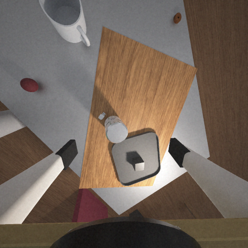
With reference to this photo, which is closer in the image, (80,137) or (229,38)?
(80,137)

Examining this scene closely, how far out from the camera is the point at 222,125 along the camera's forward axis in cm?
153.2

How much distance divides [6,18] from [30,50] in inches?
3.06

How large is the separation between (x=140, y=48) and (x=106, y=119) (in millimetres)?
298

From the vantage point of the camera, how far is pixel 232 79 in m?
1.305

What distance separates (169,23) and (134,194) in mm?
835

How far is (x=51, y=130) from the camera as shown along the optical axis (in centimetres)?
36.2

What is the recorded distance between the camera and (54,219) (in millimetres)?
1306

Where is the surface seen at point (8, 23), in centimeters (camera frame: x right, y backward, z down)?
(-31.5, -25.8, -27.5)

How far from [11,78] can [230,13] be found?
2.002 metres

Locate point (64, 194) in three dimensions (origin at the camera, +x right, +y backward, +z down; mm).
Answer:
(-769, -1225, 918)

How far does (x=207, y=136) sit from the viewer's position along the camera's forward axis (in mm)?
1524

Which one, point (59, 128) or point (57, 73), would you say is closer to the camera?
point (57, 73)

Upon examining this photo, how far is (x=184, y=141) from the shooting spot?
541 millimetres

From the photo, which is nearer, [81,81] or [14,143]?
[81,81]

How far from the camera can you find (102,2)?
289 mm

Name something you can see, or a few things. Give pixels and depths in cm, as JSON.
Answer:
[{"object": "mug", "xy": [66, 17], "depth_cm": 27.8}, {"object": "cube", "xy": [138, 164], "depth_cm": 44.5}, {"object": "ball", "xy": [29, 85], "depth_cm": 27.7}, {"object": "can", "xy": [115, 130], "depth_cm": 30.2}, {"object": "USB stick", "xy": [102, 116], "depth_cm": 38.0}, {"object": "tray", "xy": [136, 149], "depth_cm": 47.3}]

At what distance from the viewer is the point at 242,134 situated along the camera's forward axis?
1725 millimetres
